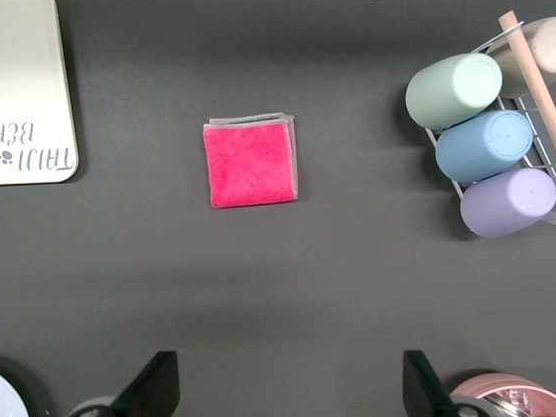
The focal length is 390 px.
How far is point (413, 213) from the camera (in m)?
0.56
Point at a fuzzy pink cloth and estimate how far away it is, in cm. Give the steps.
Pixel: (251, 162)
Opposite edges: (208, 164), (295, 156)
Apparent span = sqrt((295 - 208)^2 + (164 - 156)^2) = 87 px
Real span: about 12.2 cm
Distance from the camera = focal length * real span / apparent span = 390 * 12.2 / 87 = 54.7 cm
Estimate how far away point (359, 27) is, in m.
0.52
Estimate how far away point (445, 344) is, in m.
0.59
